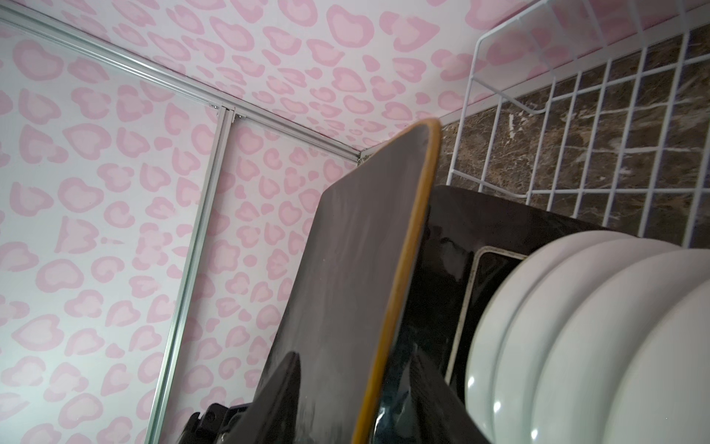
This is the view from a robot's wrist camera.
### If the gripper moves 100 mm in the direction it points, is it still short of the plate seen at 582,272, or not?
Nope.

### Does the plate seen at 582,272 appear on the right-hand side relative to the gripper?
Yep.

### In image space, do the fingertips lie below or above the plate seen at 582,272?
Below.

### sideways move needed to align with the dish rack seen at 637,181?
Right 28.6 cm.

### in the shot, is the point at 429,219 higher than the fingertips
Yep.

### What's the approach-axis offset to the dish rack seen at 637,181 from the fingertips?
Approximately 18.1 cm.

